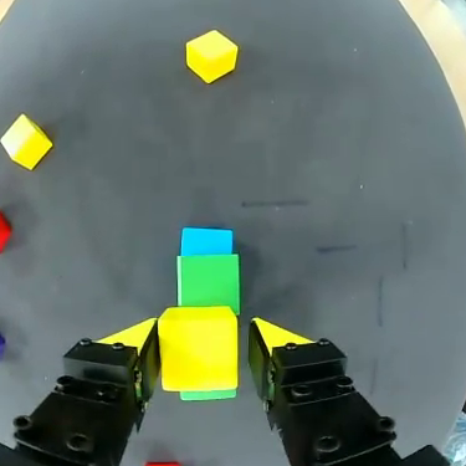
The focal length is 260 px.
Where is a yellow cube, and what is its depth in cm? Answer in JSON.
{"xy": [210, 52], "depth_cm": 17.1}
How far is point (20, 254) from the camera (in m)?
0.175
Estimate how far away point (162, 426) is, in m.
0.163
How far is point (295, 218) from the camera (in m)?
0.187
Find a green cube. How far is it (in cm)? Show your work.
Position in the image: (208, 276)
Edge pixels: (178, 284), (239, 284)
Span in the image = 239 - 178 = 61 px
Actual span ≈ 2.9 cm
Depth = focal length · actual span / span in the image = 260 · 2.9 / 61 = 12.4 cm
